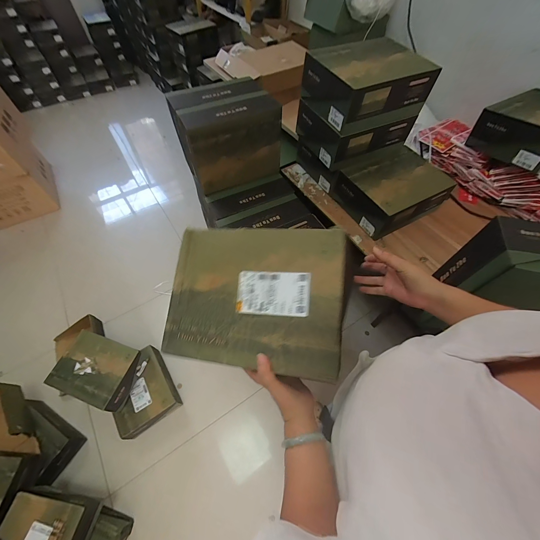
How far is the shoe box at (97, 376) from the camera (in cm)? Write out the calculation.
Edge pixels: (56, 362), (128, 394)
Physical span ≈ 35.5 cm
Span in the image = √((128 - 56)² + (394 - 362)²) = 79 px
Focal length ≈ 260 px
Depth = focal length × physical span / span in the image = 260 × 35.5 / 79 = 116.8 cm
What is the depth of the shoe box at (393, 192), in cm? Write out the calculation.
Edge pixels: (345, 211), (435, 167)
Physical span ≈ 36.7 cm
Span in the image = √((435 - 345)² + (211 - 167)²) = 100 px
Depth = focal length × physical span / span in the image = 260 × 36.7 / 100 = 95.4 cm
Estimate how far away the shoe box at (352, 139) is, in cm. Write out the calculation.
Edge pixels: (297, 117), (415, 121)
Physical span ≈ 42.6 cm
Span in the image = √((415 - 297)² + (121 - 117)²) = 118 px
Depth = focal length × physical span / span in the image = 260 × 42.6 / 118 = 93.9 cm
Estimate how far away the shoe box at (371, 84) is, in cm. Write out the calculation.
Edge pixels: (301, 96), (441, 67)
Physical span ≈ 45.1 cm
Span in the image = √((441 - 301)² + (96 - 67)²) = 143 px
Depth = focal length × physical span / span in the image = 260 × 45.1 / 143 = 82.0 cm
